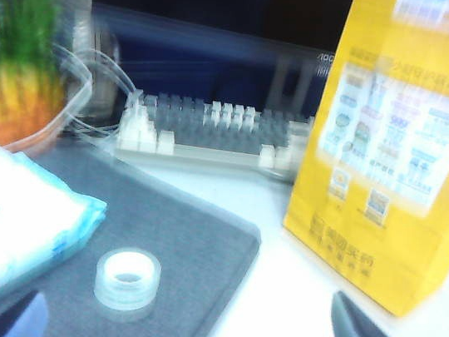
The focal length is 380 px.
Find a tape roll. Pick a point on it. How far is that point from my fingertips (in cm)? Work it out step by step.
Where the fingertips would meet: at (186, 296), depth ≈ 9.5 cm
Tape roll: at (128, 272), depth ≈ 27.9 cm
Ahead = object depth - fingertip depth = 27.9 - 9.5 = 18.4 cm
Right of the fingertips ≈ -6.1 cm
Down from the fingertips ≈ 5.6 cm
Straight-line distance = √(ahead² + right² + down²) = √(18.4² + (-6.1)² + 5.6²) = 20.2 cm
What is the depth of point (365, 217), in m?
0.346
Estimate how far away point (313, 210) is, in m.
0.396
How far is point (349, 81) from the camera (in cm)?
33.8
